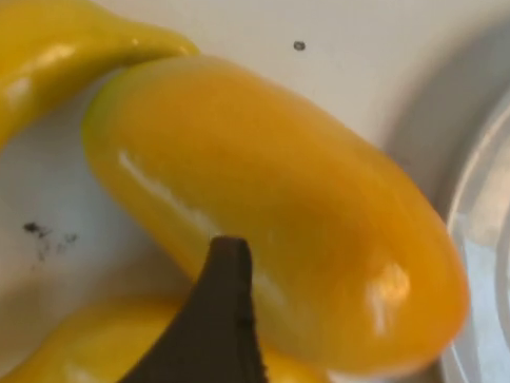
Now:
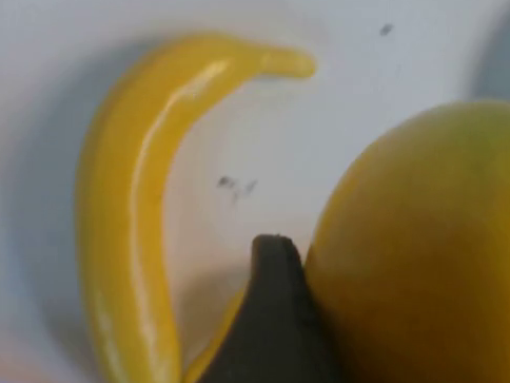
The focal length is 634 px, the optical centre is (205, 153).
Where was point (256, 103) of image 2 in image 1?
hidden
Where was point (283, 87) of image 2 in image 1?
hidden
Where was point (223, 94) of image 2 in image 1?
[52, 103]
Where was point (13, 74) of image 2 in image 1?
out of view
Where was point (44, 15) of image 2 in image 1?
out of view
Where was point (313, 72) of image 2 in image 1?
hidden
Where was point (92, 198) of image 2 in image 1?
out of view
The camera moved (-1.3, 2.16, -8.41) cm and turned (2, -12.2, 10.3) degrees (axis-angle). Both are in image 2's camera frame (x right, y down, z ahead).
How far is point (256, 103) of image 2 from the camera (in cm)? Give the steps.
Same point in image 1: hidden, so can't triangulate
Depth ≈ 29.2 cm
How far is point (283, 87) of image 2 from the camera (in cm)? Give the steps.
Same point in image 1: hidden, so can't triangulate
Depth ≈ 29.2 cm
